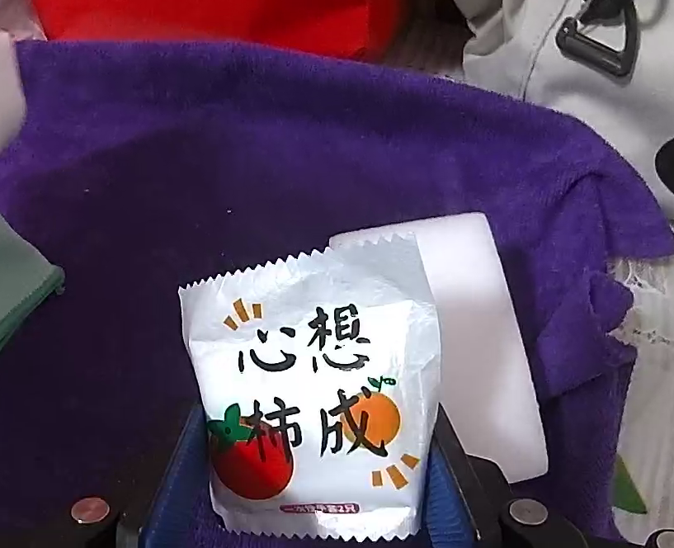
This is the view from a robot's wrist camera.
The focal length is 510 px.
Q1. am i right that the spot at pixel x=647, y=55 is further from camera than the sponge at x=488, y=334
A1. yes

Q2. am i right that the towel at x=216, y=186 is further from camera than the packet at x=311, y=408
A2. yes

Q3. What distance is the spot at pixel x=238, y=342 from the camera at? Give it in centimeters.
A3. 10.9

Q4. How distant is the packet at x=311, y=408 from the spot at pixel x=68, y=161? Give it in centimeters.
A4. 17.8

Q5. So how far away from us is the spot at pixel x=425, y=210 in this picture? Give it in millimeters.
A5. 197

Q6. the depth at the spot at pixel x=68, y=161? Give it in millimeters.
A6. 207

